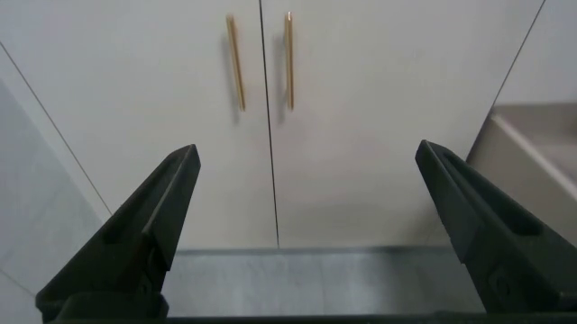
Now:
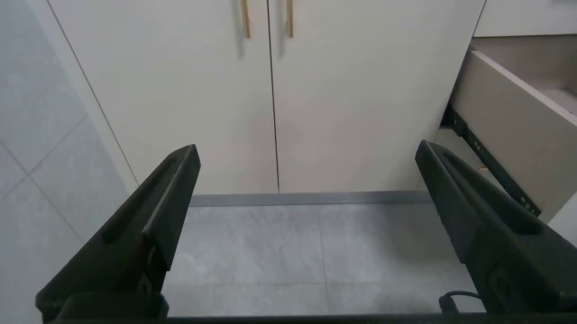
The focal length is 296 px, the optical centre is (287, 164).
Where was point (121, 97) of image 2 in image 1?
[103, 161]
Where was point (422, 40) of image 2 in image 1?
[439, 106]
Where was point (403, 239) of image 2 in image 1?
[410, 295]
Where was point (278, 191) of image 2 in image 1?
[277, 245]
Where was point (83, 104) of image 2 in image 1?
[62, 169]
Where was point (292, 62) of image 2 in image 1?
[293, 128]
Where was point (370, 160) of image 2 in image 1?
[377, 217]
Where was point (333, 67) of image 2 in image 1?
[338, 132]
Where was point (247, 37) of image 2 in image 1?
[242, 108]
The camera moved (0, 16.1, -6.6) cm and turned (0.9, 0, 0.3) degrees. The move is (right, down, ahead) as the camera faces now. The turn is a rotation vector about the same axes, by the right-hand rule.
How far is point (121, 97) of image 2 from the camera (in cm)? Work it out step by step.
Same point in image 1: (103, 161)
Lens distortion: small
Corrected for the turn = (103, 161) rotated by (-0.9, 0, -0.3) degrees = (103, 167)
Parallax in y = 167 - 97 = 70 px
Pixels from centre = 167 - 164 = 3 px
Depth = (focal length * move down - pixels from centre * move ahead) / parallax = (296 * 16.1 - 3 * (-6.6)) / 70 = (4765.6 - (-19.8)) / 70 = 4785.4 / 70 = 68.4 cm
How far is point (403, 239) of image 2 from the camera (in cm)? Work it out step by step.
Same point in image 1: (410, 295)
Lens distortion: small
Corrected for the turn = (410, 295) rotated by (-0.9, 0, -0.3) degrees = (412, 300)
Parallax in y = 300 - 239 = 61 px
Pixels from centre = 300 - 164 = 136 px
Depth = (focal length * move down - pixels from centre * move ahead) / parallax = (296 * 16.1 - 136 * (-6.6)) / 61 = (4765.6 - (-897.6)) / 61 = 5663.2 / 61 = 92.8 cm
